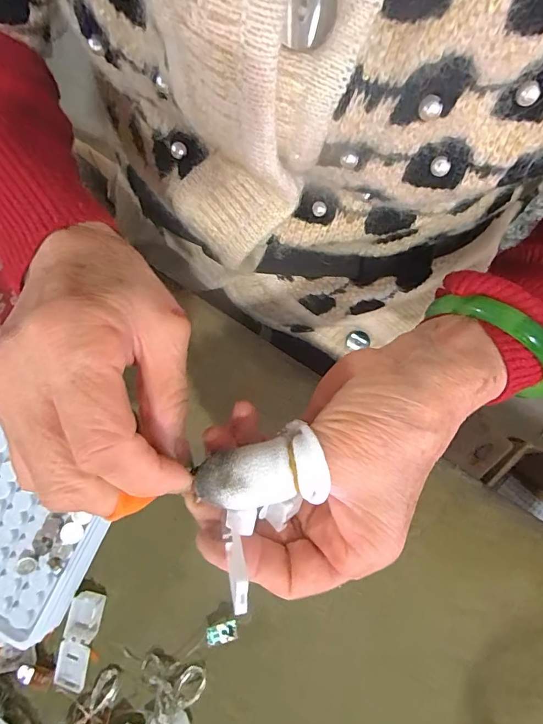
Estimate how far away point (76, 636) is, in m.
0.265
